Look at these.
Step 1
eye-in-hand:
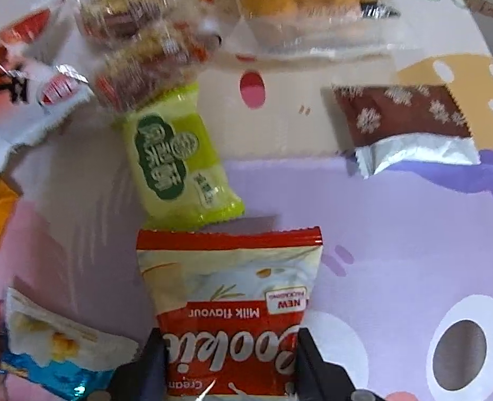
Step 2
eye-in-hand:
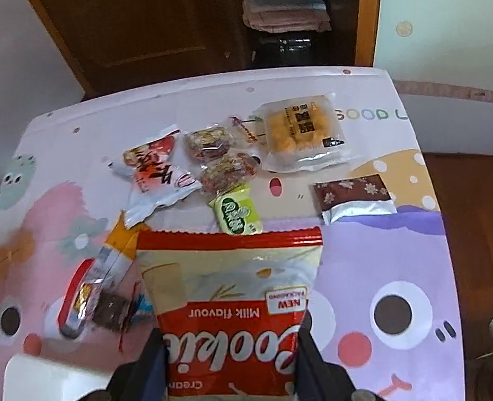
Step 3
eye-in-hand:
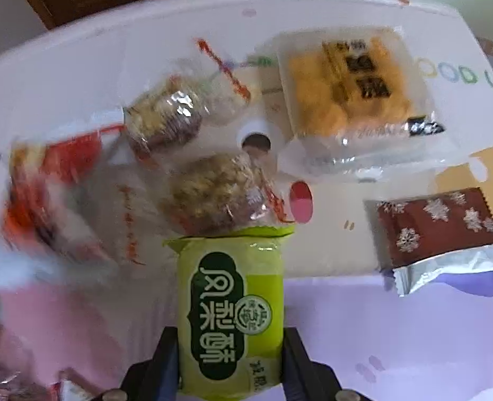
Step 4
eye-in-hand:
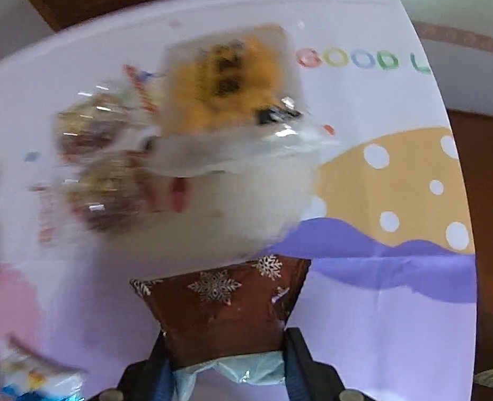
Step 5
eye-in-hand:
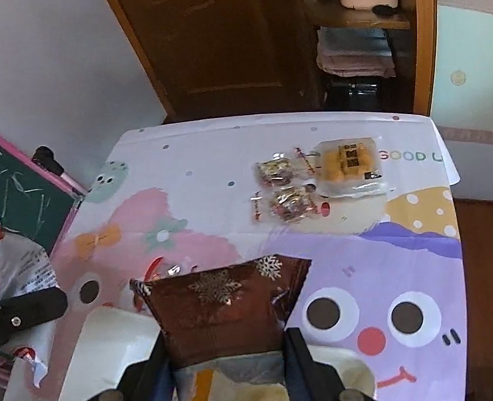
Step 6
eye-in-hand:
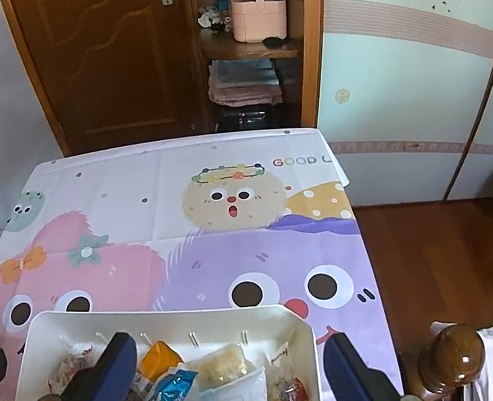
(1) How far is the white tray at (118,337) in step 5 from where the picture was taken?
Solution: 0.360 m
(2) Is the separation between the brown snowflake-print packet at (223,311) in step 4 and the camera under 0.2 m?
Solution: yes
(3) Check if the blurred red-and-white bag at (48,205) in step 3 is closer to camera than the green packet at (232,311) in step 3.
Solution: no
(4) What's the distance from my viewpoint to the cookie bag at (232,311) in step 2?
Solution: 0.104 m
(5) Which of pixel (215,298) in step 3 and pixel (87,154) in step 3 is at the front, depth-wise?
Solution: pixel (215,298) in step 3
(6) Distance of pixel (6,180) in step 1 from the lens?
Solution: 0.165 m
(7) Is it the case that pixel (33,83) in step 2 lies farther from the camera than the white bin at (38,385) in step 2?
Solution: yes
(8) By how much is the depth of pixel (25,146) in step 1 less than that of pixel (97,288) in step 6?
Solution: 0.255 m
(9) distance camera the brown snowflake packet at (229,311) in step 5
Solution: 0.106 m
